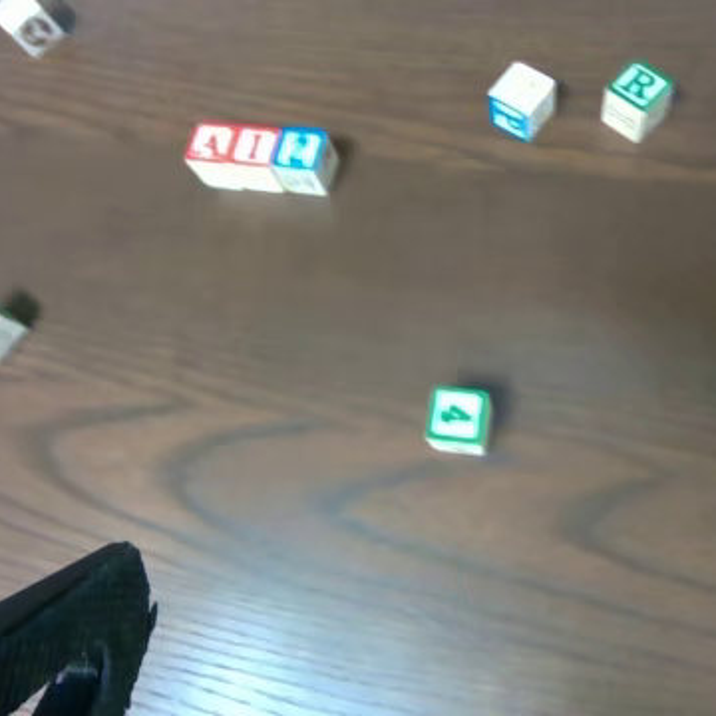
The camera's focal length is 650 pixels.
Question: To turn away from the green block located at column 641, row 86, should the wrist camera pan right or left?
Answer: left

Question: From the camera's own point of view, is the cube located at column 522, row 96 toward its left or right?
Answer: right

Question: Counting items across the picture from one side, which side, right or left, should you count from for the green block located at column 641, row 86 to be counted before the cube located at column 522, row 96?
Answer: right

